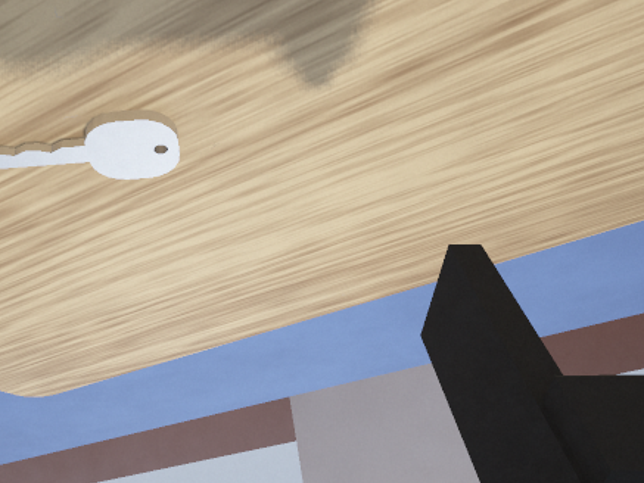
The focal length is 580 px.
**Measure the key @ x=102, y=146 to the surface at x=342, y=106, straight line. I need it in cm.**
Measured in 3D, the distance from the key @ x=102, y=146 to the surface at x=342, y=106 is 6.8 centimetres.

**is the camera less than 30 centimetres away from the key @ x=102, y=146
(Y/N)**
Y

**How far into the scene is the surface at x=143, y=296, counting from the camera in cm?**
The camera sees the surface at x=143, y=296 at a depth of 24.4 centimetres.

**The surface at x=46, y=335 is less than 50 centimetres from camera, true? (Y/N)**
Y

